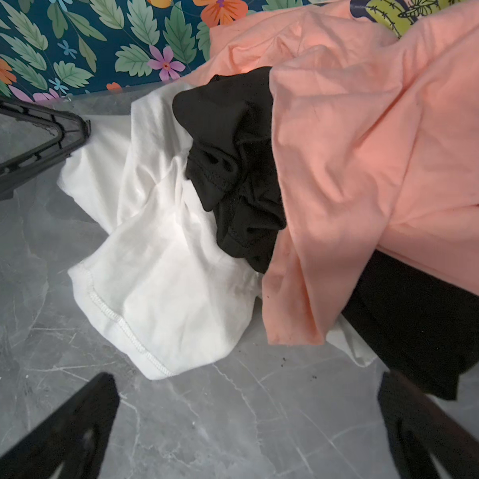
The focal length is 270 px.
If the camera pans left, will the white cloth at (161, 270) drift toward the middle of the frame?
Yes.

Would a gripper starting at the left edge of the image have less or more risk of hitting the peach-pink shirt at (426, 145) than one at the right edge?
Less.

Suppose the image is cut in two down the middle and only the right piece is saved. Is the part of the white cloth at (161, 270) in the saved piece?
No.

